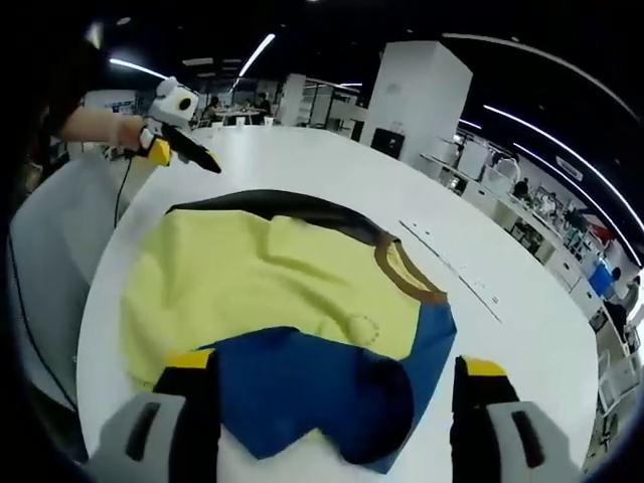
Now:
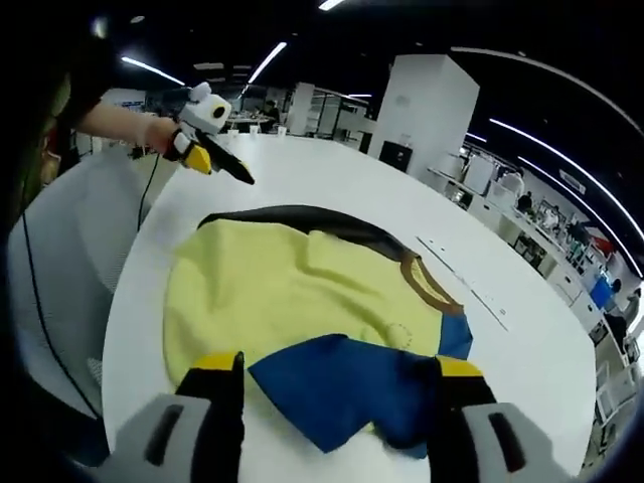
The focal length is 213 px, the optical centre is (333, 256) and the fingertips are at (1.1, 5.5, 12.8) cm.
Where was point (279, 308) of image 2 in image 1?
[232, 300]
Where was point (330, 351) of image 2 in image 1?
[276, 347]
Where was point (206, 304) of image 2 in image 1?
[161, 299]
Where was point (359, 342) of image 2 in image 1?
[312, 337]
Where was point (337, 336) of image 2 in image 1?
[285, 329]
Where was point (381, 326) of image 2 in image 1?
[342, 318]
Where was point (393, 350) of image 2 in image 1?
[352, 347]
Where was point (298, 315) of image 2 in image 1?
[252, 307]
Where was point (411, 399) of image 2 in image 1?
[368, 405]
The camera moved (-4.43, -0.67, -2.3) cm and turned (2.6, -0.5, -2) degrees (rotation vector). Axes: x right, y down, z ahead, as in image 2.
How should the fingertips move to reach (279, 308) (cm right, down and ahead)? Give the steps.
Match in image 1: (232, 300)
Lens distortion: too large to triangulate
Depth by eye ≈ 21.6 cm
Right of the camera ≈ -5.8 cm
Down from the camera ≈ 5.5 cm
Offset = (right, down, depth) - fingertips = (-5.8, 5.5, 21.6) - (1.1, 5.5, 12.8) = (-6.9, 0.0, 8.8) cm
Would the fingertips close on that exact spot? no
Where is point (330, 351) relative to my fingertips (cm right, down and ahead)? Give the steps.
Match in image 1: (276, 347)
Lens distortion: too large to triangulate
Depth by eye ≈ 16.9 cm
Right of the camera ≈ -0.3 cm
Down from the camera ≈ 8.1 cm
Offset = (right, down, depth) - fingertips = (-0.3, 8.1, 16.9) - (1.1, 5.5, 12.8) = (-1.4, 2.6, 4.1) cm
Would the fingertips close on that exact spot? no
